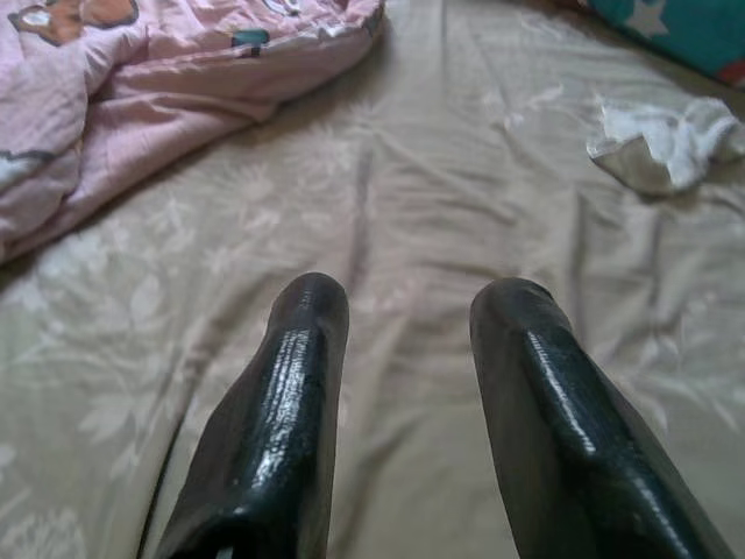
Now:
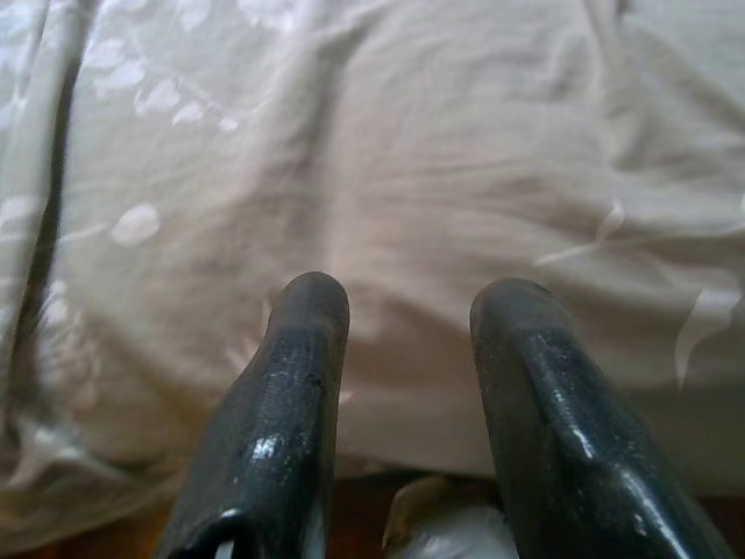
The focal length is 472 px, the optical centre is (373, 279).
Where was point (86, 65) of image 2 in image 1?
[188, 430]
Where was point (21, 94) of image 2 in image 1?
[135, 449]
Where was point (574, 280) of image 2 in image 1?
out of view
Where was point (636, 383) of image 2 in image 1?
out of view
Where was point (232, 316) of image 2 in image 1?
out of view
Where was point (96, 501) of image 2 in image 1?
out of view
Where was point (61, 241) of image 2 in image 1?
out of view
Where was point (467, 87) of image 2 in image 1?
[469, 520]
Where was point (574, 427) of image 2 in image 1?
on the gripper
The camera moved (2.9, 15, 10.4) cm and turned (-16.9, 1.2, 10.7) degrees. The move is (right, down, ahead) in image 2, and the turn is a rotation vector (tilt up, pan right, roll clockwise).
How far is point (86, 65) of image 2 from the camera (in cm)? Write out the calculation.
In image 1: (188, 430)
Lens distortion: small
With the camera's turn undone = (188, 430) rotated by (16.9, -1.2, -10.7) degrees = (205, 318)
Disparity in y = 318 - 65 = 253 px
Pixels from centre = 318 - 279 = 39 px
Depth = (focal length * move down - pixels from centre * move ahead) / disparity = (472 * 15 - 39 * 10.4) / 253 = (7080 - 405.6) / 253 = 6674.4 / 253 = 26.4 cm
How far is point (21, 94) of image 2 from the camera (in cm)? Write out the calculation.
In image 1: (135, 449)
Lens distortion: small
With the camera's turn undone = (135, 449) rotated by (16.9, -1.2, -10.7) degrees = (161, 343)
Disparity in y = 343 - 94 = 249 px
Pixels from centre = 343 - 279 = 64 px
Depth = (focal length * move down - pixels from centre * move ahead) / disparity = (472 * 15 - 64 * 10.4) / 249 = (7080 - 665.6) / 249 = 6414.4 / 249 = 25.8 cm
